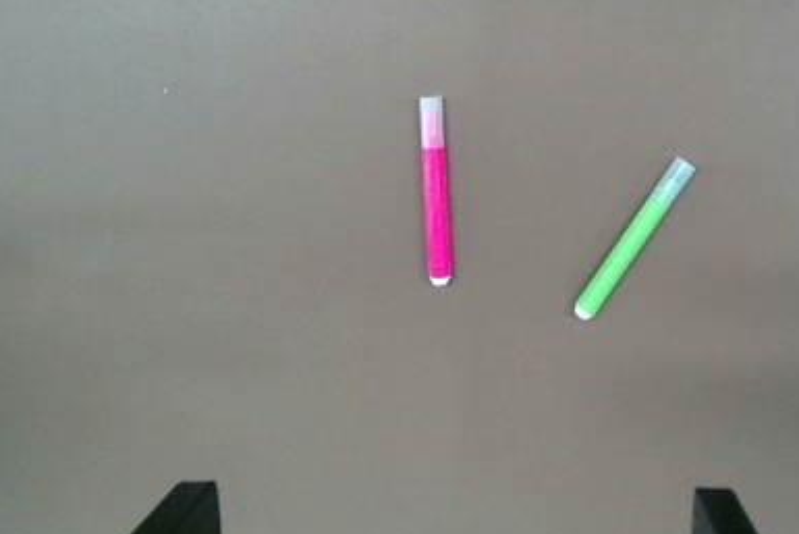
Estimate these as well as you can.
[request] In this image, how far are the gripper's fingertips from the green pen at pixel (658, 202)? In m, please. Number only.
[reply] 0.416
